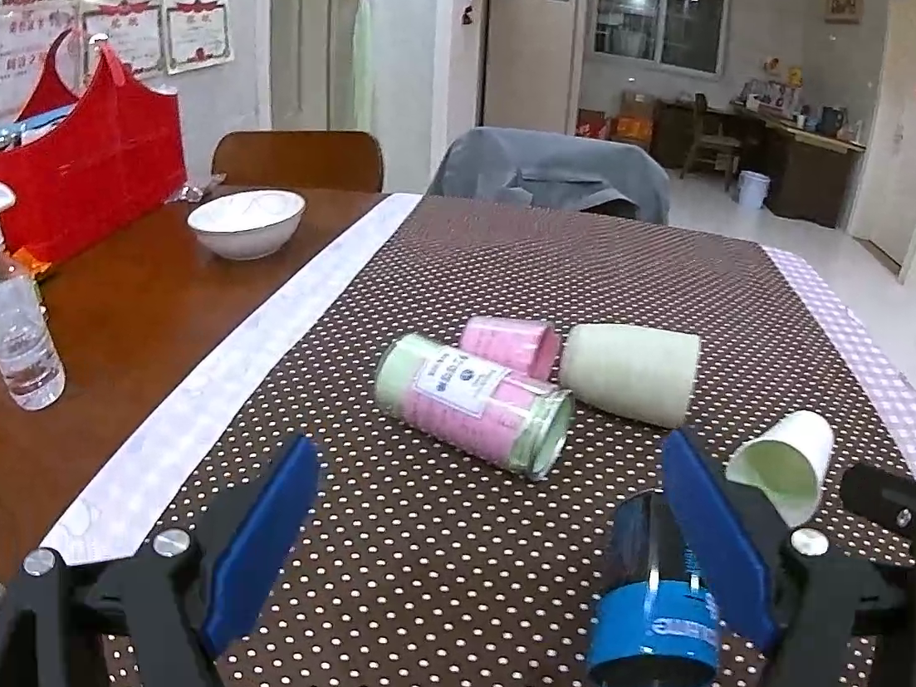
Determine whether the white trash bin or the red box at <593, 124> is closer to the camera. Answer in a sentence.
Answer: Of the white trash bin and the red box at <593, 124>, the one in front from the camera's view is the white trash bin.
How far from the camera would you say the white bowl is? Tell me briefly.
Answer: The camera is separated from the white bowl by 68.5cm.
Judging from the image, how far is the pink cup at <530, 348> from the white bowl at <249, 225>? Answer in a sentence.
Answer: As the crow flies, the pink cup at <530, 348> to the white bowl at <249, 225> is 49.3cm.
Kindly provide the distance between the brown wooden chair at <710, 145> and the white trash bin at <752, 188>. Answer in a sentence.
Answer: In the real scene, the brown wooden chair at <710, 145> and the white trash bin at <752, 188> are separated by 79.7cm, point to point.
